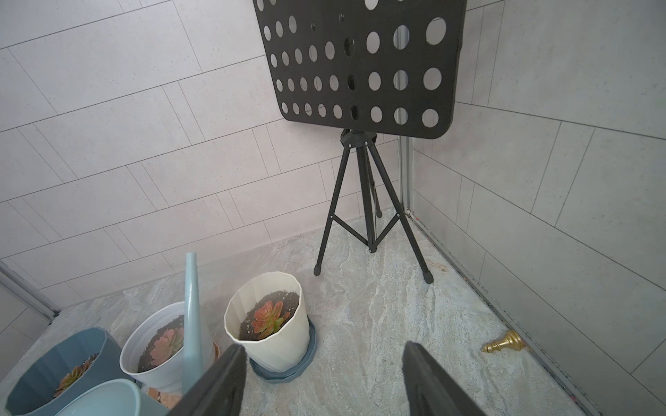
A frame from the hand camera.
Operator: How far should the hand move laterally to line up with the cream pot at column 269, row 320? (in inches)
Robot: Left 4.0in
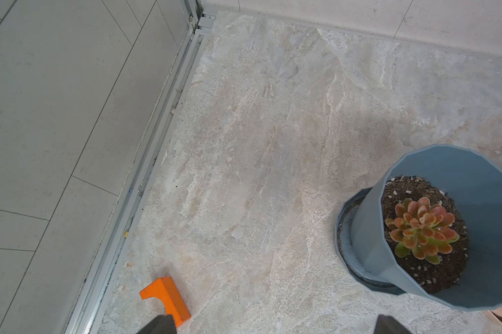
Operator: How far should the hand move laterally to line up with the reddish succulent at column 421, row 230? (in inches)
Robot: Right 5.9in
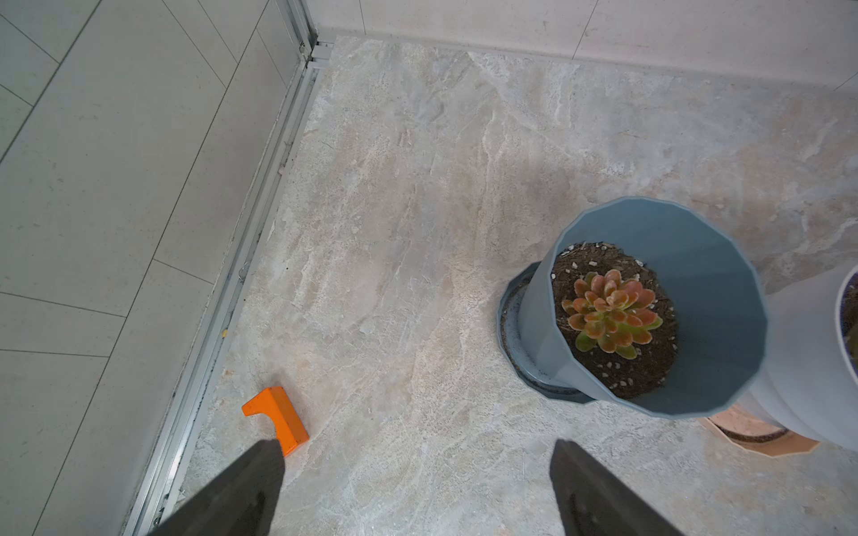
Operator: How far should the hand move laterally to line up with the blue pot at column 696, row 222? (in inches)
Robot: Right 7.8in
